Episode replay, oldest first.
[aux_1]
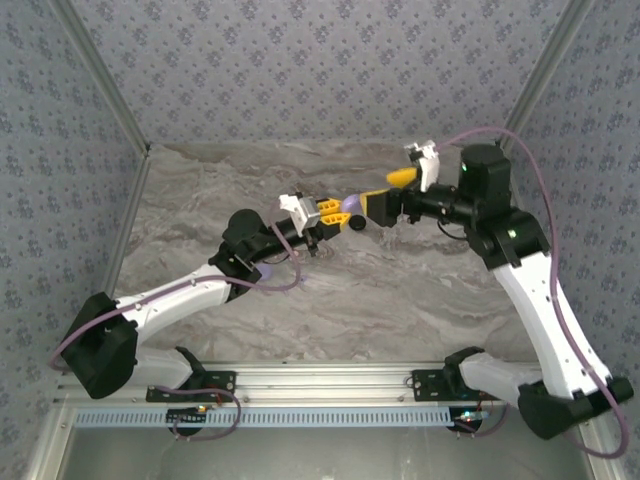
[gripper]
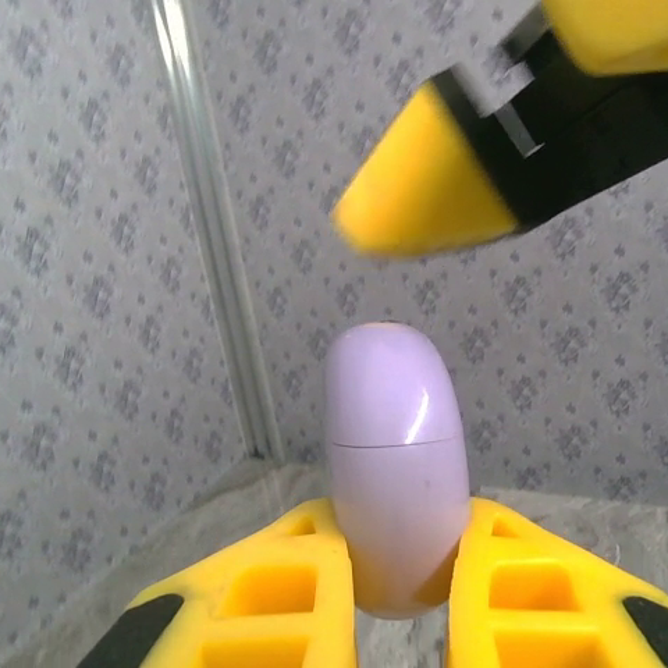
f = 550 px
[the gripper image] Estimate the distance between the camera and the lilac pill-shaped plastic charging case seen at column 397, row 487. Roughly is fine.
Approximately 72 mm

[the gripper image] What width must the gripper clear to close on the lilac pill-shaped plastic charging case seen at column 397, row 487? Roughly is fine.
Approximately 20 mm

